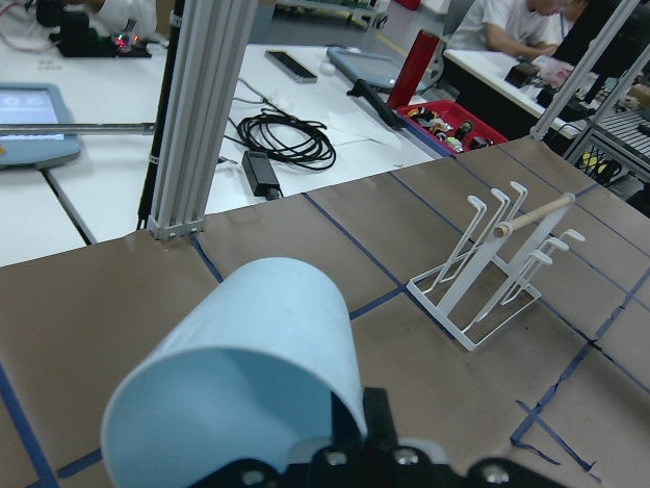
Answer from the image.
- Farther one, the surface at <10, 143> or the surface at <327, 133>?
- The surface at <327, 133>
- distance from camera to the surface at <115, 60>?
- 1.079 meters
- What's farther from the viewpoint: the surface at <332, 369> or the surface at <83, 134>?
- The surface at <83, 134>
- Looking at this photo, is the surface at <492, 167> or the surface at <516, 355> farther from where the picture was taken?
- The surface at <492, 167>
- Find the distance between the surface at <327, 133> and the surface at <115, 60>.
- 0.501 meters
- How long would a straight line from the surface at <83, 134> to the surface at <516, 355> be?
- 0.754 meters
